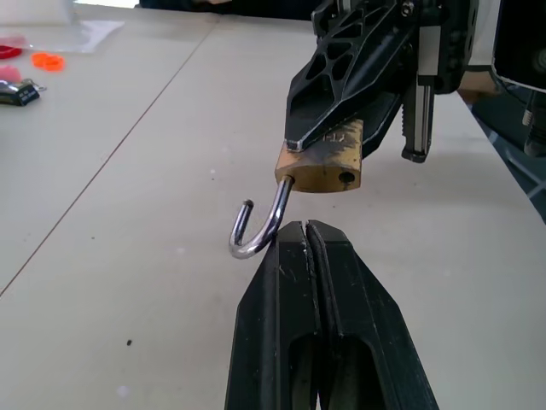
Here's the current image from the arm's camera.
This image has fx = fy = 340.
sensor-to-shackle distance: 9.2 cm
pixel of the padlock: column 322, row 160
